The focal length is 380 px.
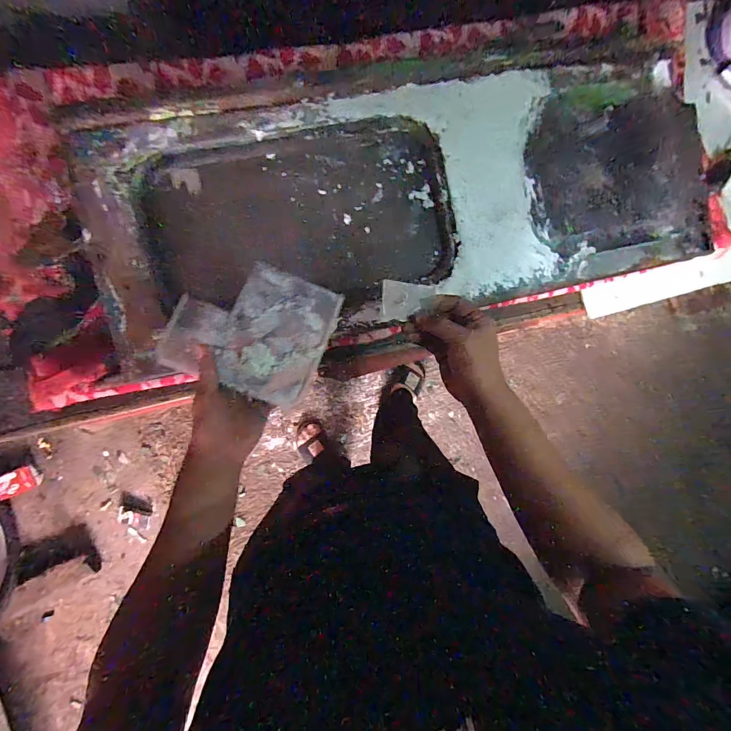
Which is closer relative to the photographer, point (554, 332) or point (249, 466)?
point (249, 466)

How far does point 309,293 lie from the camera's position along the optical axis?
46.3cm

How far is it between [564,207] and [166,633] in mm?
766

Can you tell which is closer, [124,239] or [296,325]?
[296,325]

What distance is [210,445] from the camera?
1.260 feet

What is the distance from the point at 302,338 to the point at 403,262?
25.3 centimetres

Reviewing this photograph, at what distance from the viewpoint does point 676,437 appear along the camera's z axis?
4.500 feet

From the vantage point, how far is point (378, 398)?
1.32m

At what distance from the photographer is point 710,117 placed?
769 millimetres

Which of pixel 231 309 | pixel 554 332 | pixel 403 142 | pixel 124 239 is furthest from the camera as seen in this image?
pixel 554 332

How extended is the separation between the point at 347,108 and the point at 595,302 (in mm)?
540

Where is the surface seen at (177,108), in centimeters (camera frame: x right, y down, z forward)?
(-26.6, -36.2, 52.7)

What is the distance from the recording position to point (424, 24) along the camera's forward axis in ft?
2.16

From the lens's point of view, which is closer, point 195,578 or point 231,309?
point 195,578

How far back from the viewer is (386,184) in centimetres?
59.9

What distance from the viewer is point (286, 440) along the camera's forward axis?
49.69 inches

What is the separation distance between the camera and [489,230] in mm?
610

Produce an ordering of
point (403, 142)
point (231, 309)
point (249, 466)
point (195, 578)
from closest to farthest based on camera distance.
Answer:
1. point (195, 578)
2. point (231, 309)
3. point (403, 142)
4. point (249, 466)

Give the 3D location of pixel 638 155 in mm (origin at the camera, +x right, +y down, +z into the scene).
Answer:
(460, -355, 641)

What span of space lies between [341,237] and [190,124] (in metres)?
0.26

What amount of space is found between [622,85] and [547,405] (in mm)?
1034

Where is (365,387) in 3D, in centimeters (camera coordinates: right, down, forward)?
(-0.2, 7.7, 131.6)

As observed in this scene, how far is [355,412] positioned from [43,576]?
1091 mm
